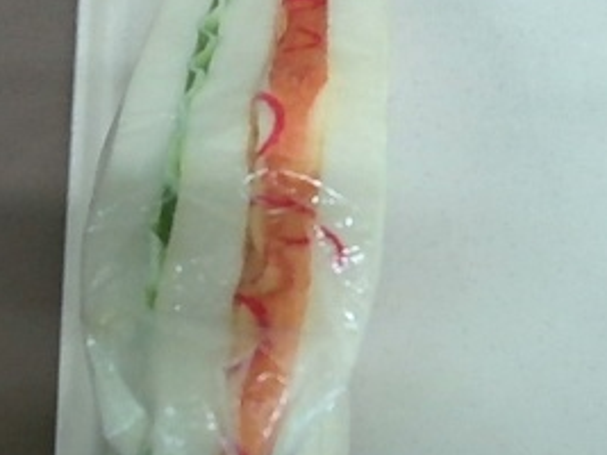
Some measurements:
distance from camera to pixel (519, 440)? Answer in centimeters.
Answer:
24.1
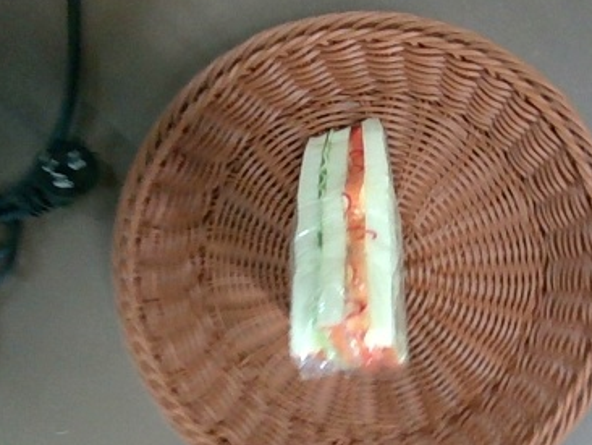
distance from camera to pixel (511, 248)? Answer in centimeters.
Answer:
37.2
